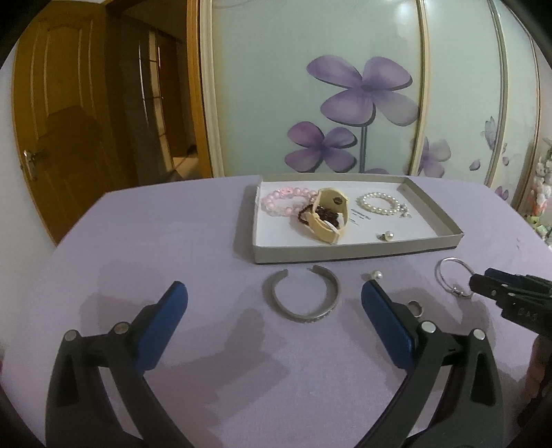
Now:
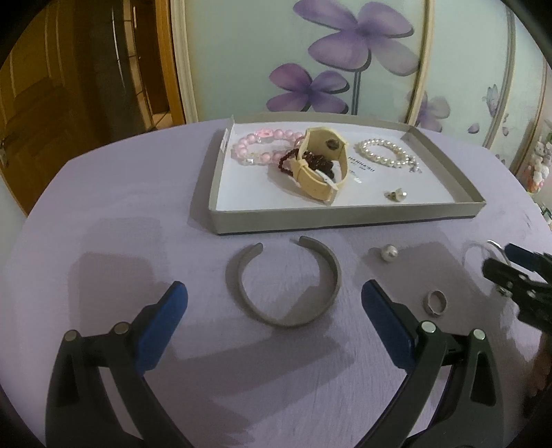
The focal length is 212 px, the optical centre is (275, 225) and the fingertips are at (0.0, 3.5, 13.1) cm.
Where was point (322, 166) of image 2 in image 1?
[330, 217]
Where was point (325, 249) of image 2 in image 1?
[331, 274]
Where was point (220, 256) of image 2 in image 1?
[257, 279]
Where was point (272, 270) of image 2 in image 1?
[293, 288]
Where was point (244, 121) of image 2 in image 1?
[270, 179]
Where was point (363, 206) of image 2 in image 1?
[360, 244]
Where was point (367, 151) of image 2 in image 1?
[366, 203]
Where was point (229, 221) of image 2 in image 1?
[265, 254]
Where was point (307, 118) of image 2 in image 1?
[320, 178]
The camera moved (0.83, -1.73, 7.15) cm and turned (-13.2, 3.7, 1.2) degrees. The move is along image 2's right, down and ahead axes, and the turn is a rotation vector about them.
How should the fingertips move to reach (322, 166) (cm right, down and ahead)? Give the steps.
In image 1: (330, 217)
Lens distortion: small
With the camera's turn undone = (330, 217) rotated by (13.2, -3.7, -1.2) degrees = (317, 166)
Parallax in x = 317 - 322 = -5 px, too small to triangulate
Depth by eye: about 20.7 cm
Right of the camera: about 4.8 cm
Down from the camera: about -6.0 cm
From the fingertips = (right, down, depth) - fingertips = (4.8, -6.0, 20.7) - (0.0, 3.5, 13.1) = (4.8, -9.5, 7.6) cm
Is that point where the fingertips would close? no
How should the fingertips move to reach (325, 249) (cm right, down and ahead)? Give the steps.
In image 1: (331, 274)
Lens distortion: too large to triangulate
Depth by eye: about 14.3 cm
Right of the camera = (x - centre x) * depth / focal length = (325 - 275) * 14.3 / 212 = 3.4 cm
Down from the camera = (y - centre y) * depth / focal length = (249 - 225) * 14.3 / 212 = 1.6 cm
From the fingertips = (right, down, depth) - fingertips = (3.4, 1.6, 14.3) - (0.0, 3.5, 13.1) = (3.4, -1.9, 1.2) cm
Is that point where the fingertips would close? no
